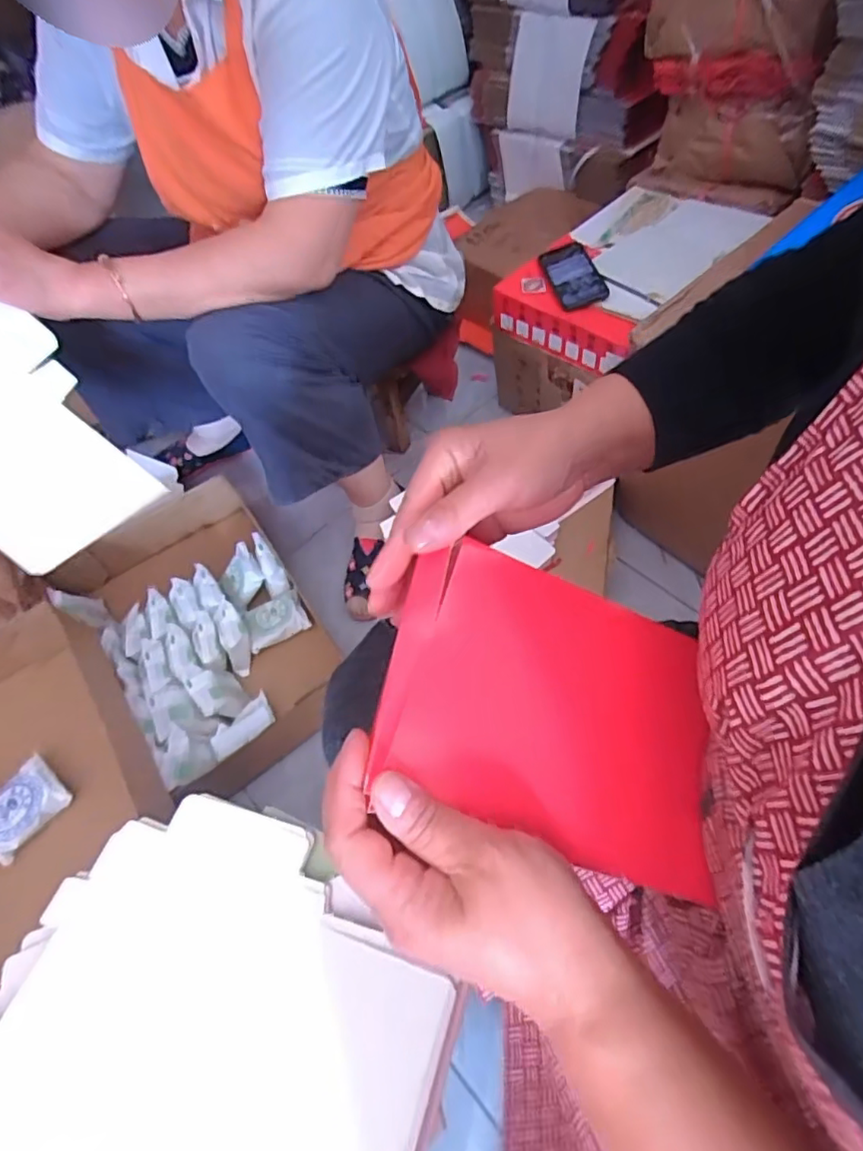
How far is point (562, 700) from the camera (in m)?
0.296
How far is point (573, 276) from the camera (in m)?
0.946
